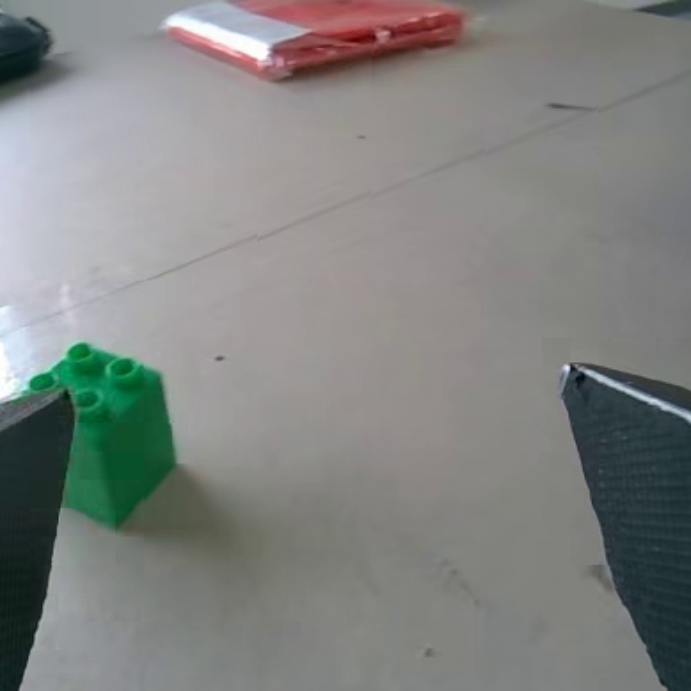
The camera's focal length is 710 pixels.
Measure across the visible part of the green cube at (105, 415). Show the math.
Actual span ≈ 5.0 cm
Endpoints: (84, 343), (133, 510)
Span in pixels = √((133 − 84)² + (510 − 343)²) = 174 px
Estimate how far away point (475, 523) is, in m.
0.19
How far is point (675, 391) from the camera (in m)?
0.08
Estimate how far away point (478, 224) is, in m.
0.33
